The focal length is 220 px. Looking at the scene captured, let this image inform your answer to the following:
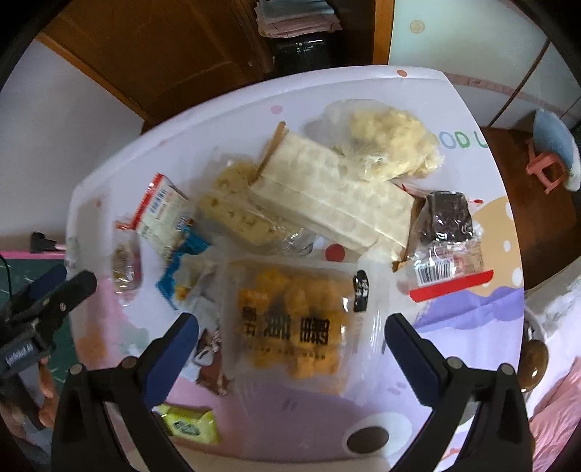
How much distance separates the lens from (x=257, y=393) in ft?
0.53

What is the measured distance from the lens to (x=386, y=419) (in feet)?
0.45

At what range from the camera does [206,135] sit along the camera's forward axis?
201 mm

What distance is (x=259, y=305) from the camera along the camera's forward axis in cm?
12.5

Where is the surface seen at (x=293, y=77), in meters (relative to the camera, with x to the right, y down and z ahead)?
(0.002, -0.188, 0.190)

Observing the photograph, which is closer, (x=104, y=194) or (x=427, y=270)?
(x=427, y=270)

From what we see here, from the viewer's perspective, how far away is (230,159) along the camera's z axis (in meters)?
0.19

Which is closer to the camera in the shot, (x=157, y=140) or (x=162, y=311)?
(x=162, y=311)

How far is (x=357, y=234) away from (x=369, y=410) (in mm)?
146

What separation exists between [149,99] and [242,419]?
154.3 centimetres

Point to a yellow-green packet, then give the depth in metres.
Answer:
(191, 425), 0.155 metres

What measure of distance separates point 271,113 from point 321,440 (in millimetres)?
312

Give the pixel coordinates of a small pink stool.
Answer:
[545, 167]

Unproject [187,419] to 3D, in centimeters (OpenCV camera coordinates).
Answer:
(-10.5, 17.2, 15.7)

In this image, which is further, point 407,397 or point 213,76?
point 213,76

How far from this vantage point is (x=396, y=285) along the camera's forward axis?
0.15 meters

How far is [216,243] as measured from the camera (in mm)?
172

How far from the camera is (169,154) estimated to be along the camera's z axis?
20.9cm

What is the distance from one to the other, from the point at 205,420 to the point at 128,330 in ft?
0.45

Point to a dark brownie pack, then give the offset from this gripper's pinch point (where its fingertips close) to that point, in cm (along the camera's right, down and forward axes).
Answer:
[449, 218], offset (11.5, -6.0, 0.3)
